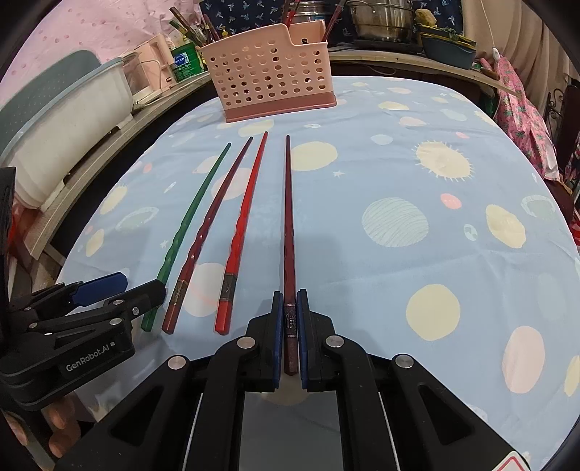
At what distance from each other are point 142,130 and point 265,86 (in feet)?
1.015

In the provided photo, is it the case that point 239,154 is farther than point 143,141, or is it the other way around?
point 143,141

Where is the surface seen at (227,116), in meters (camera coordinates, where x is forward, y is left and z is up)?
(0.324, 0.107, 0.213)

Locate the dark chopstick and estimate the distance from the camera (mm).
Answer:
[288, 217], 168 mm

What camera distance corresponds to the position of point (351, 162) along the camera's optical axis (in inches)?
7.66

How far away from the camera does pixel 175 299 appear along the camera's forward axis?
0.462ft

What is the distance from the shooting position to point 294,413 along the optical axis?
0.091 m

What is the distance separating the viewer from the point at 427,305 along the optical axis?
0.109m

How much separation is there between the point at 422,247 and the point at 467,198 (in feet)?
0.255

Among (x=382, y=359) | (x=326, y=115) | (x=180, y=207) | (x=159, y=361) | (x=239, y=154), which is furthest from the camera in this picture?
(x=326, y=115)

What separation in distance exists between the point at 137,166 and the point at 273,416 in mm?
423

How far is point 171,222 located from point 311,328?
7.01 inches

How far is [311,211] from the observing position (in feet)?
0.552

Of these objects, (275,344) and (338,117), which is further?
(338,117)

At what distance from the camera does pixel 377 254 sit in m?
0.136

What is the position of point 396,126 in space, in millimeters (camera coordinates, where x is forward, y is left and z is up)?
(224, -126, 142)

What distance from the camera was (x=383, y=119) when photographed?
9.46 inches

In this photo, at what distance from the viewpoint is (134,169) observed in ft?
1.045
